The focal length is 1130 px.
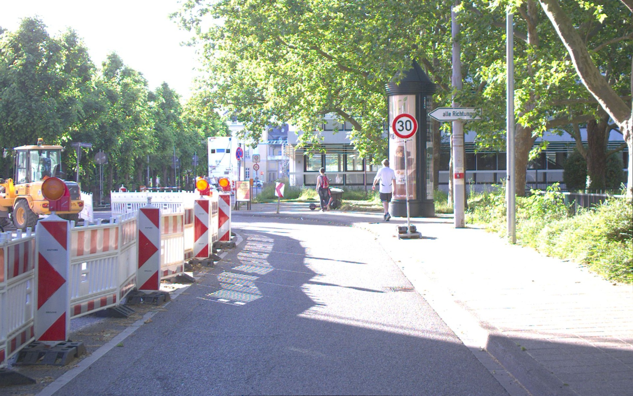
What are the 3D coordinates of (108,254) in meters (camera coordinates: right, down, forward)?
(-2.20, 0.64, 12.05)

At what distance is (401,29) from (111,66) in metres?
44.6

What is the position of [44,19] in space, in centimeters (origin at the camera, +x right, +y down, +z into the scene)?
(-1349, -863, 5639)

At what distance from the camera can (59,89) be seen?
56.1 meters

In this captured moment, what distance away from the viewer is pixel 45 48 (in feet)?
182

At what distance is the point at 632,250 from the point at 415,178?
20986 mm

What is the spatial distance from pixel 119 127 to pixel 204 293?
5476 centimetres

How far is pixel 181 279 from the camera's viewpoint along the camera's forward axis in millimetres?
16786

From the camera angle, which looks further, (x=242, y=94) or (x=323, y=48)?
(x=242, y=94)

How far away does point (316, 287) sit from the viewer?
16577mm

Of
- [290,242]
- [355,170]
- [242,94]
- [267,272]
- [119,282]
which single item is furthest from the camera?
[355,170]

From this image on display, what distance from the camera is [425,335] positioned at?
11.6 meters

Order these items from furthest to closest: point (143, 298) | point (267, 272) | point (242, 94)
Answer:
point (242, 94), point (267, 272), point (143, 298)

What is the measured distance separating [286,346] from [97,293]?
242 centimetres

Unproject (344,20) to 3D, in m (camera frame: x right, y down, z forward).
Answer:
(1.00, -5.78, 37.86)

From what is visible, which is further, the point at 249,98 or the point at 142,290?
the point at 249,98

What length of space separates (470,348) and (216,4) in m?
29.8

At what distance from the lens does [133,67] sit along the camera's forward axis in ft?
253

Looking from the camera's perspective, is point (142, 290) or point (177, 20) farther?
point (177, 20)

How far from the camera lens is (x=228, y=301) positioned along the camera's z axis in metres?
14.5

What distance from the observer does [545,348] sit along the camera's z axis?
9.60 meters

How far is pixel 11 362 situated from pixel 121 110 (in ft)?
207

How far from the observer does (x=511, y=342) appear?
10.2 metres
